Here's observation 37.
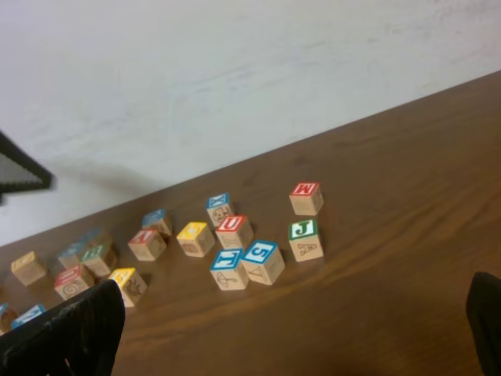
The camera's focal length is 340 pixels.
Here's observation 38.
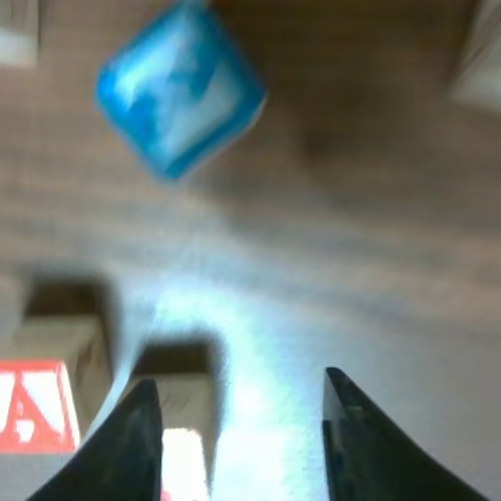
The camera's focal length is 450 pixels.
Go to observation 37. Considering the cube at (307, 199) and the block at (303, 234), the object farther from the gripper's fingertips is the cube.
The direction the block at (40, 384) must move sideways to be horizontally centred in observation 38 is right.
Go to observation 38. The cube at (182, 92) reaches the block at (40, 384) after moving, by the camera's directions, 4.3 cm left, 7.4 cm down and 2.5 cm forward.
